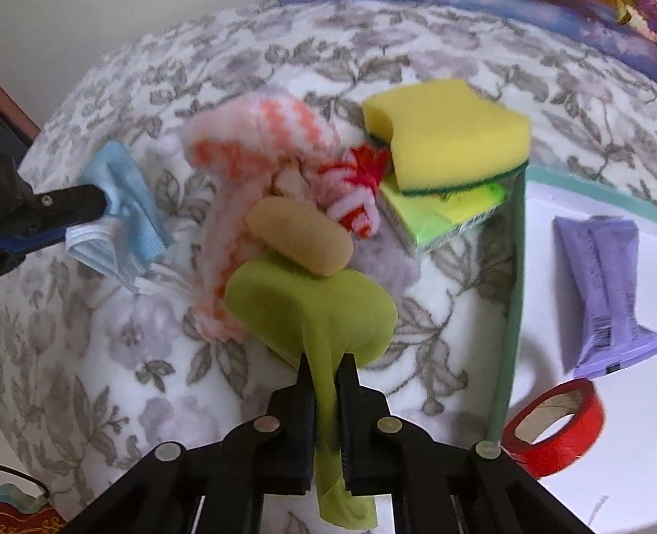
The spot at [176, 341]: how much farther than the spot at [549, 311]?

1.6 in.

The spot at [523, 158]: how much farther than the spot at [250, 424]?

2.4 in.

Compute the depth of the spot at [421, 416] in camera coordinates.

5.9 in.

does the camera sit more than 14 in from the spot at [484, 352]
Reply YES or NO.

NO.

